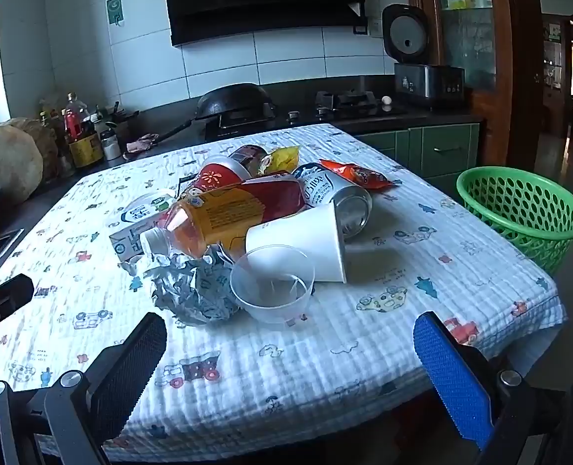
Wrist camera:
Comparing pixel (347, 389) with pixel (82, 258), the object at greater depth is pixel (82, 258).
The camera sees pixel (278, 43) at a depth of 121.7 centimeters.
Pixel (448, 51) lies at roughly 118.0 centimeters from the camera.
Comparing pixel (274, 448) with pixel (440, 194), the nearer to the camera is pixel (274, 448).
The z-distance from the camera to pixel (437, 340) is 9.0 centimeters.
